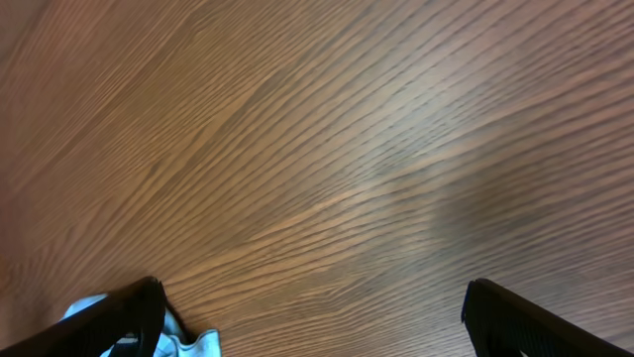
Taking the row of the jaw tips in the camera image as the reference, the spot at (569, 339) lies below it.
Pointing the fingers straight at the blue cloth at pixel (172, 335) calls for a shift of 15.7 centimetres to the left and 23.4 centimetres down.
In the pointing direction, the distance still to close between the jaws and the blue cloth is 17.5 centimetres.
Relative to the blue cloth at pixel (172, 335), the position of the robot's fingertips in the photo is higher.
